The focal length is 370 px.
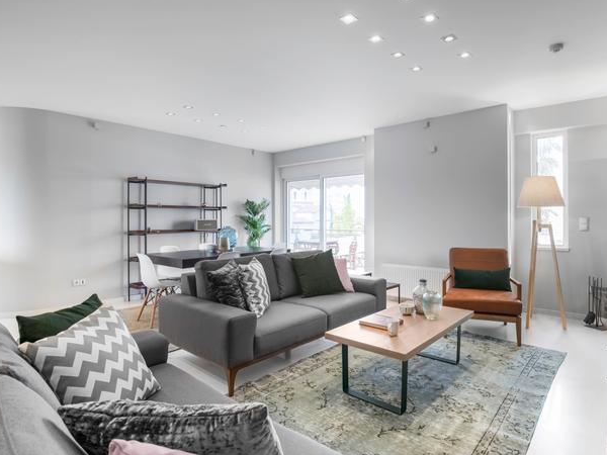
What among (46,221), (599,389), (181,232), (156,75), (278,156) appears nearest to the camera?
(599,389)

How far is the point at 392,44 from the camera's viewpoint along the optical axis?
10.0 feet

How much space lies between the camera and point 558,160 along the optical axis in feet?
14.8

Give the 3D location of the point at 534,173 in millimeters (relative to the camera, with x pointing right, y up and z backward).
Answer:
(3049, 711, -4687)

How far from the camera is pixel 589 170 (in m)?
4.27

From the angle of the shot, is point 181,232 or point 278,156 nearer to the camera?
point 181,232

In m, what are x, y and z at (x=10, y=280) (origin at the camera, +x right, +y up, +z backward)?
(-3.83, -0.70, -5.07)

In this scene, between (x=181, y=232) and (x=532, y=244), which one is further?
(x=181, y=232)

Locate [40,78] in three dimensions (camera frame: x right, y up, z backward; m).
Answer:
(-2.67, 1.52, -3.97)

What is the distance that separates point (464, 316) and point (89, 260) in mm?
5148

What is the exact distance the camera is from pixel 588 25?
2.68 meters

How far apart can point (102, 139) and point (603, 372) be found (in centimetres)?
652

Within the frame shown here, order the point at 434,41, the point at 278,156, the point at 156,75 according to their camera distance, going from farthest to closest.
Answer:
the point at 278,156, the point at 156,75, the point at 434,41

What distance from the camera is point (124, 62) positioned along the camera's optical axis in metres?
3.50

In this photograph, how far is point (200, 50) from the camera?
3.24 m

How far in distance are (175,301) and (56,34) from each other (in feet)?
7.50

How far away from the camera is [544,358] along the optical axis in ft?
10.1

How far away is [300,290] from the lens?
3874 millimetres

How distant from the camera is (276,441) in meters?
0.85

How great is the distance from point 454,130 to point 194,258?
3748mm

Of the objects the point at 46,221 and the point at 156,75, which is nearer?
the point at 156,75

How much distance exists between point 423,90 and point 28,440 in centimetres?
430

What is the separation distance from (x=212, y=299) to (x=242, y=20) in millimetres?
2125
